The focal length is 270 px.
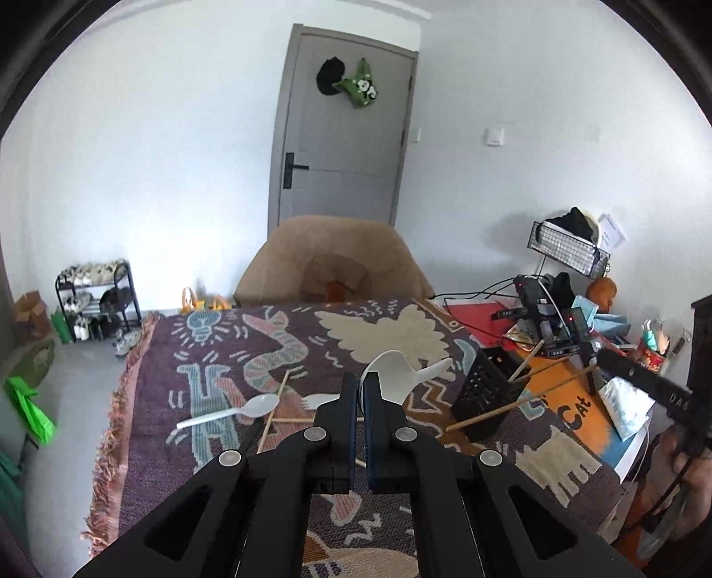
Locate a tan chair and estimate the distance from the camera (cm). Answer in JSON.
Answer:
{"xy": [329, 262], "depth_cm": 80.0}

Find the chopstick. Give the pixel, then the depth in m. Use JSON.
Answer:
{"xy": [516, 403], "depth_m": 0.317}

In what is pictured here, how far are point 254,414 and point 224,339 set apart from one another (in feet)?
0.667

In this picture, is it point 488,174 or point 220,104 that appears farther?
point 220,104

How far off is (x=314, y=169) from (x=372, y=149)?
41.2cm

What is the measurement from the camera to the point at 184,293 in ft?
4.393

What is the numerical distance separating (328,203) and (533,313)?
1471 millimetres

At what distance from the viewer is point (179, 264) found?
1.523 meters

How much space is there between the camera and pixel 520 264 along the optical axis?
37.32 inches

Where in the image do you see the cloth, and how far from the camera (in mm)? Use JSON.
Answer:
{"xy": [178, 347], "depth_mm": 432}

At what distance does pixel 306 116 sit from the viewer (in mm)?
1347

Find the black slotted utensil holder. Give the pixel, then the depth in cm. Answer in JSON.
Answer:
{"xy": [485, 396], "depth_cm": 32.4}

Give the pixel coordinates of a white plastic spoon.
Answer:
(394, 371)

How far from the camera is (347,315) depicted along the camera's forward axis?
620 millimetres

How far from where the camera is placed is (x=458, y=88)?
1057 millimetres

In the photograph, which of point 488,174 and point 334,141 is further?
point 334,141

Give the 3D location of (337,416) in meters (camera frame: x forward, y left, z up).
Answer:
(0.086, 0.007, -0.036)

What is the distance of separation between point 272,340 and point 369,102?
1596 mm

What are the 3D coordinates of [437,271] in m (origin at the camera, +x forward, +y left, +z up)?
(1.488, -0.444, 0.213)

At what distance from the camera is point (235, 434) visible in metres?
0.309

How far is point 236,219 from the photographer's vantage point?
1541mm

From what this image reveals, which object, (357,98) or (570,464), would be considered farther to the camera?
(357,98)

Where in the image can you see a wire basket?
(567, 249)
